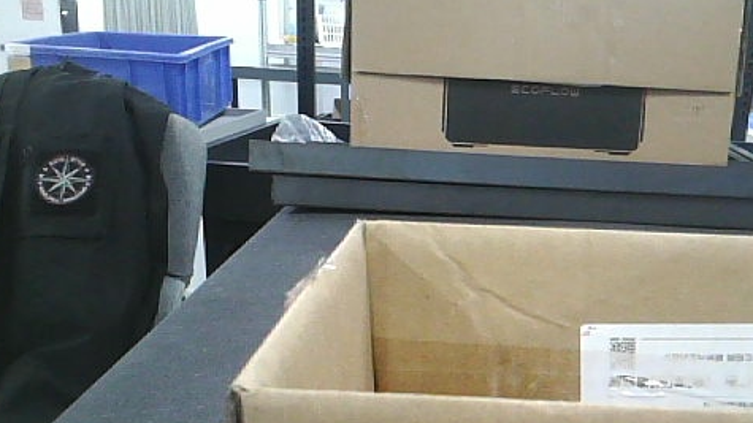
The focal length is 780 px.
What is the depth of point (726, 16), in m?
0.94
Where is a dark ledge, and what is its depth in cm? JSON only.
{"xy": [519, 171], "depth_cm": 91.0}
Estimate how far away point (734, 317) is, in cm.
35.1
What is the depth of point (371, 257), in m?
0.35
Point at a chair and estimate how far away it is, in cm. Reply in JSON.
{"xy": [67, 236], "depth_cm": 104.5}
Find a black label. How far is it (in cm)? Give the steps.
Pixel: (544, 118)
Opposite edges: (444, 109), (640, 120)
Span in pixels = √((640 - 444)² + (120 - 109)²) = 196 px
Real span ≈ 24.8 cm
Depth = focal length × real span / span in pixels = 780 × 24.8 / 196 = 98.7 cm
